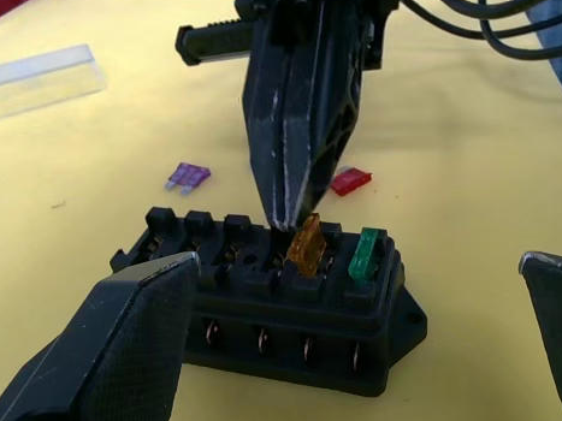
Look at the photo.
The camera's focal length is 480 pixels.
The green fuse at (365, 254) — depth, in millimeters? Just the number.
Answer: 140
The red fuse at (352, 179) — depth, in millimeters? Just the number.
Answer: 229
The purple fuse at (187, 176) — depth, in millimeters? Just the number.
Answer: 253
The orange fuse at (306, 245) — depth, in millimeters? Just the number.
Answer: 144
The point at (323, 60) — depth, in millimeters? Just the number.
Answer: 142
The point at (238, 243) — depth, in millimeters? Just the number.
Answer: 165
